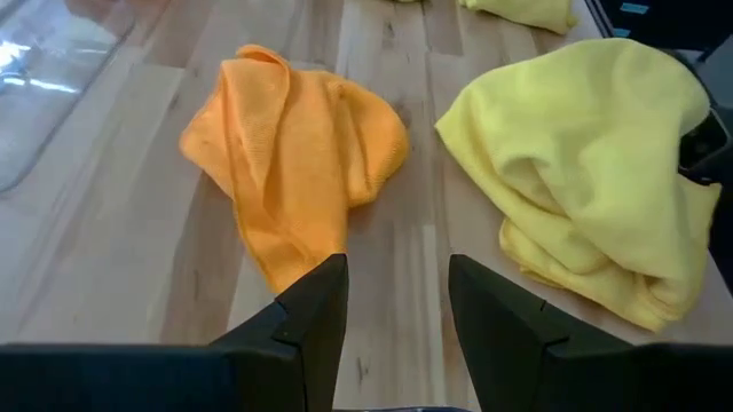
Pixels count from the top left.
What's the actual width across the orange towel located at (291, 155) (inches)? ~5.3 in
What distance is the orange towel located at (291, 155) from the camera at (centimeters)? ~26.0 cm
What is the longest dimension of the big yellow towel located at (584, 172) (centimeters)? ~20.9 cm
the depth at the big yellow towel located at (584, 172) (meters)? ~0.235 m
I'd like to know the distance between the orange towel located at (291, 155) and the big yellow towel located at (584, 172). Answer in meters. ~0.194 m
